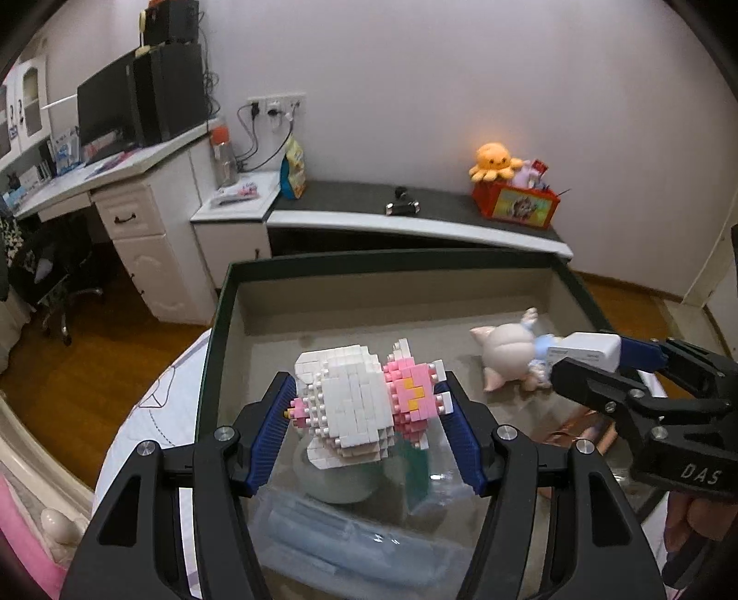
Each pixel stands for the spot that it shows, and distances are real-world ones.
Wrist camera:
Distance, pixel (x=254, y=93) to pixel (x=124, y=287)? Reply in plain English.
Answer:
1233 mm or so.
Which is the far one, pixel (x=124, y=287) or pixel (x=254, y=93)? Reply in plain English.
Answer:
The farther one is pixel (x=124, y=287).
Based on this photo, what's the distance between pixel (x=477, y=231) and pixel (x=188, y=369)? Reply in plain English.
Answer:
That's roughly 974 mm.
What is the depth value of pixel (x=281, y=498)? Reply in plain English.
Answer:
Somewhere near 85 mm.
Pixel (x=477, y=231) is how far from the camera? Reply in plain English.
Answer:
That's 932 mm.
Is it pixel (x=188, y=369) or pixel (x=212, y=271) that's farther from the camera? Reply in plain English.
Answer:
Pixel (x=212, y=271), it's more distant.
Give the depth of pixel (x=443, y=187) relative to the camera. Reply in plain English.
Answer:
About 1147 mm.
